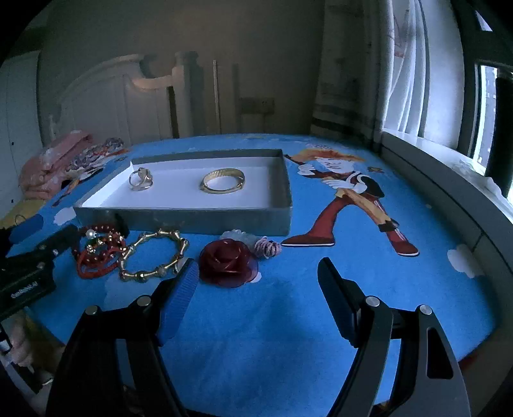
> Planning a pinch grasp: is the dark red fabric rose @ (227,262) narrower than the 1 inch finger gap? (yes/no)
no
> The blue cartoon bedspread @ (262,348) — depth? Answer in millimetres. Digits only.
103
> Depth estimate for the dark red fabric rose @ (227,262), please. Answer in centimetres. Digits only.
13.8
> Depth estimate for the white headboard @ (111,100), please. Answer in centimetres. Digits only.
83.5
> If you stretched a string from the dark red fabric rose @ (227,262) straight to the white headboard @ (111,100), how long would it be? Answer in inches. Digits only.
53.4
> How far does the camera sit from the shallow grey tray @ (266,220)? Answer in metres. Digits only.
0.179
